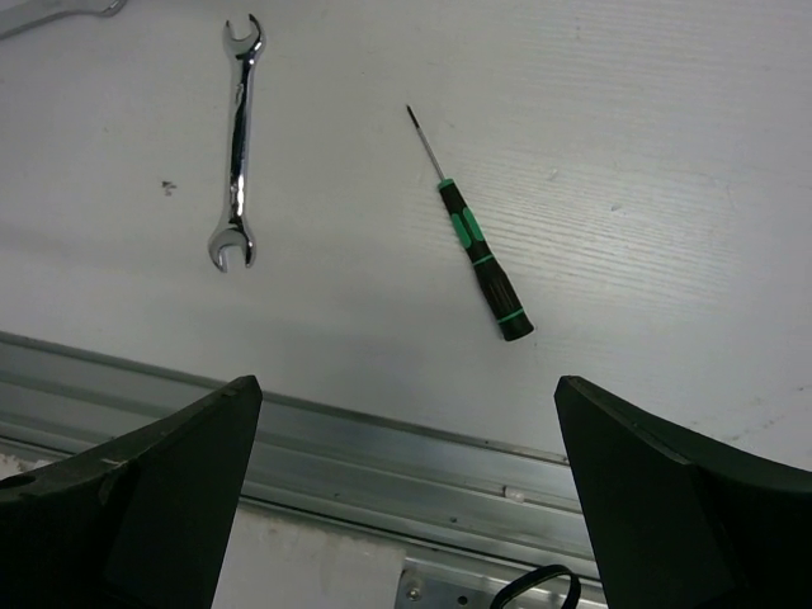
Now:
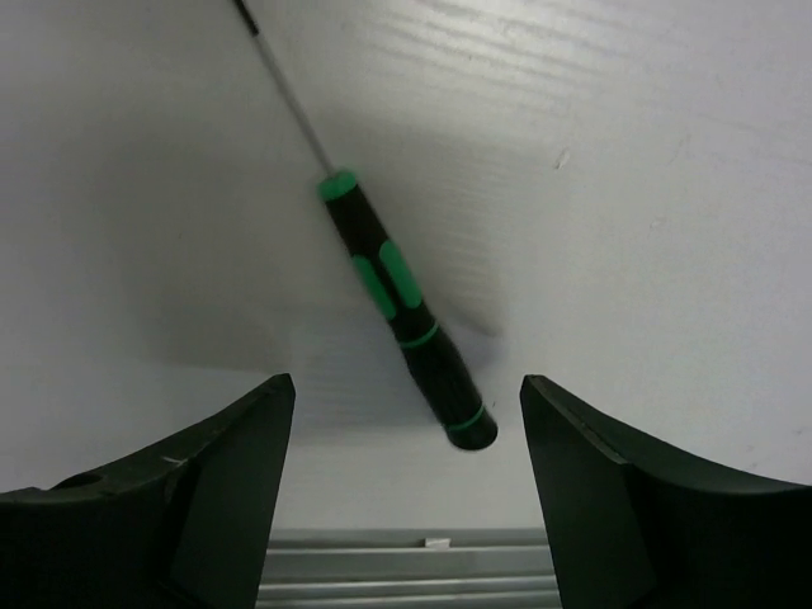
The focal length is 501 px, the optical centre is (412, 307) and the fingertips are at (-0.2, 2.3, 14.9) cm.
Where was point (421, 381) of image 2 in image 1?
[484, 287]
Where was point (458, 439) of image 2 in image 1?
[507, 328]
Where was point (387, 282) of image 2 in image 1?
[466, 226]
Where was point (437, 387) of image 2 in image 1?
[492, 289]
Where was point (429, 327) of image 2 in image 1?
[487, 254]
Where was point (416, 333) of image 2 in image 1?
[481, 255]
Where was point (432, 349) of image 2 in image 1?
[489, 264]
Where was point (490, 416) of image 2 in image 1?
[527, 318]
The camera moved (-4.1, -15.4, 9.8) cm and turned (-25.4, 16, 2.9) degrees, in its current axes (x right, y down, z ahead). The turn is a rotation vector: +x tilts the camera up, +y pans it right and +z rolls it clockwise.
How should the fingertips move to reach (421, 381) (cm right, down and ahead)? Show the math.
Match in image 1: (484, 287)
Lens distortion: small
Corrected for the turn = (484, 287) rotated by (25.4, -16, -2.9) degrees = (333, 42)
Disparity in y = 42 - 381 = -339 px
Pixels from centre = 42 - 307 = -265 px
Depth = (focal length * move down - pixels from centre * move ahead) / disparity = (501 * (-15.4) - (-265) * 9.8) / (-339) = (-7715.4 - (-2597)) / (-339) = -5118.4 / (-339) = 15.1 cm
Right of the camera = (x - centre x) * depth / focal length = (421 - 412) * 15.1 / 501 = 0.3 cm
Down from the camera = (y - centre y) * depth / focal length = (381 - 307) * 15.1 / 501 = 2.2 cm
From the fingertips = (right, down, depth) - fingertips = (0.3, 2.2, 15.1) - (-0.2, 2.3, 14.9) = (0.5, -0.1, 0.2) cm
If I closed now, would that point be between the fingertips? yes
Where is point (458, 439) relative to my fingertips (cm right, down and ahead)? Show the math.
Match in image 1: (507, 328)
Lens distortion: small
Corrected for the turn = (507, 328) rotated by (25.4, -16, -2.9) degrees = (360, 93)
Disparity in y = 93 - 439 = -346 px
Pixels from centre = 93 - 307 = -214 px
Depth = (focal length * move down - pixels from centre * move ahead) / disparity = (501 * (-15.4) - (-214) * 9.8) / (-346) = (-7715.4 - (-2097.2)) / (-346) = -5618.2 / (-346) = 16.2 cm
Right of the camera = (x - centre x) * depth / focal length = (458 - 412) * 16.2 / 501 = 1.5 cm
Down from the camera = (y - centre y) * depth / focal length = (439 - 307) * 16.2 / 501 = 4.3 cm
From the fingertips = (right, down, depth) - fingertips = (1.5, 4.3, 16.2) - (-0.2, 2.3, 14.9) = (1.7, 2.0, 1.3) cm
If I closed now, would that point be between the fingertips? no
